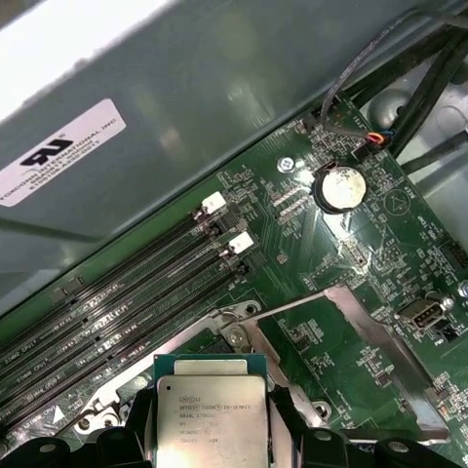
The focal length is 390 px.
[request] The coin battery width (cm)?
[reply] 2.4 centimeters
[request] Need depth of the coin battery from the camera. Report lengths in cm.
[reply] 17.4 centimeters
